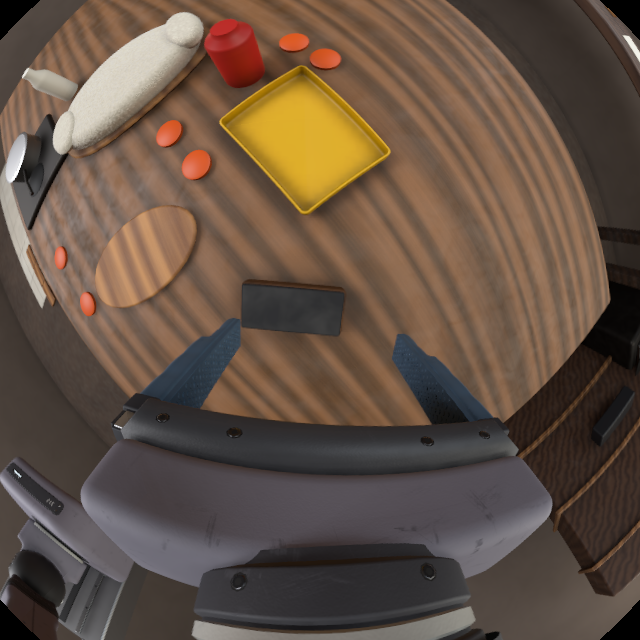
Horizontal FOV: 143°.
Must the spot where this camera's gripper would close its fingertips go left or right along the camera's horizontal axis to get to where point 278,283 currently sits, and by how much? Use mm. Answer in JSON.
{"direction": "left", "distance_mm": 49}

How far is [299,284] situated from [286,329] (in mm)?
57

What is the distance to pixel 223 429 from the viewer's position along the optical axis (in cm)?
6.7

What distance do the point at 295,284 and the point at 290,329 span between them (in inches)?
2.17

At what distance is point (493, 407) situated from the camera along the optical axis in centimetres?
40.2

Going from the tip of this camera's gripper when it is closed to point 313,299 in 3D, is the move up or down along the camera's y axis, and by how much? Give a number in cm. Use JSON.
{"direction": "up", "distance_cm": 4.1}

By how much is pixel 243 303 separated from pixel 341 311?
0.390 ft

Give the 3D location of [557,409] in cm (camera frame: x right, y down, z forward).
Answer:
(120.6, 45.4, 84.4)

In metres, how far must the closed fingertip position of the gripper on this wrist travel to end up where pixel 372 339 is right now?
0.164

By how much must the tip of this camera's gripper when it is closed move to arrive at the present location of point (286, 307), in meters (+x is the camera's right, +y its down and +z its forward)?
(-0.039, -0.031, 0.095)

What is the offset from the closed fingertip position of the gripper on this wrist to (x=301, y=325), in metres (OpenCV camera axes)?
(-0.021, -0.010, 0.102)

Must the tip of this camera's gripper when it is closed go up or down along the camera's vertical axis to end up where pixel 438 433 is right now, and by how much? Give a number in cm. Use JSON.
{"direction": "down", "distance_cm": 2.1}

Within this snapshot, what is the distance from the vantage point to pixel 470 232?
0.309 meters

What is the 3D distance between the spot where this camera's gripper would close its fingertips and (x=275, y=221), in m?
0.180

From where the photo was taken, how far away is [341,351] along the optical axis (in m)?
0.358

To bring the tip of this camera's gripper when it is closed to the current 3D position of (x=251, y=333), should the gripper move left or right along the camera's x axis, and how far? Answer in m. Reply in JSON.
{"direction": "left", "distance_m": 0.094}

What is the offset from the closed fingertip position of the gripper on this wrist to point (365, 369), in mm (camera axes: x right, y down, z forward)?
(68, 56, 159)

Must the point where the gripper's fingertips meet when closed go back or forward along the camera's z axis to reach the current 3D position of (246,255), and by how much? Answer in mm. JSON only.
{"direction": "forward", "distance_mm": 109}

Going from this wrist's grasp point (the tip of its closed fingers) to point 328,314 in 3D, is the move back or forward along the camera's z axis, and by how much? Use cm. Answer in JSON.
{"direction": "forward", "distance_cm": 9.8}

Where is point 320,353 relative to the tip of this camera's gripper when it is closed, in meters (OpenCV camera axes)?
(0.002, 0.031, 0.150)
